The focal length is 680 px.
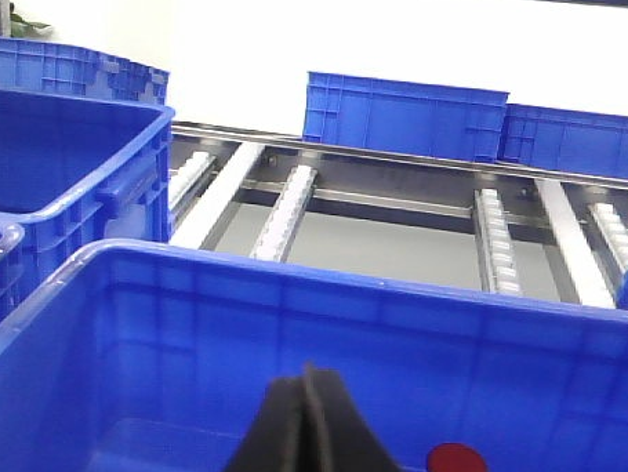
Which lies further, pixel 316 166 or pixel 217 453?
pixel 316 166

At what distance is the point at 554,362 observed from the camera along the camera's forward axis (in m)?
0.470

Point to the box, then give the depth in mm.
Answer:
(405, 290), 465 mm

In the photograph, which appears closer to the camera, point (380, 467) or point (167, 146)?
point (380, 467)

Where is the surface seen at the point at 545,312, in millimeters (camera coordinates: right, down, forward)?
(153, 51, 456)

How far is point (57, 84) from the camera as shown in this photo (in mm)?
1571

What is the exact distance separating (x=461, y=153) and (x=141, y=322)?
3.614 feet

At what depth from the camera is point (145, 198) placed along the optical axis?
0.721 metres

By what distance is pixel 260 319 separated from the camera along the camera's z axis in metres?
0.491

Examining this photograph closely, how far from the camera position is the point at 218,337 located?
503 millimetres

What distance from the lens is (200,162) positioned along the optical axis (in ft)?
3.627

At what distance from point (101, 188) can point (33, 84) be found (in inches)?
44.33

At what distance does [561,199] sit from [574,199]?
0.047 metres

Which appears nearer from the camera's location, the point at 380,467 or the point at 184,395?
the point at 380,467

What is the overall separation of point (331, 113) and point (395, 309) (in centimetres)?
107.5

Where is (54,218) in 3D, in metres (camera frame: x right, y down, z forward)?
(-0.203, -0.014, 0.528)

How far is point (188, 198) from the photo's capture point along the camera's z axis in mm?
1013

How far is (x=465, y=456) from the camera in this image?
44.5cm
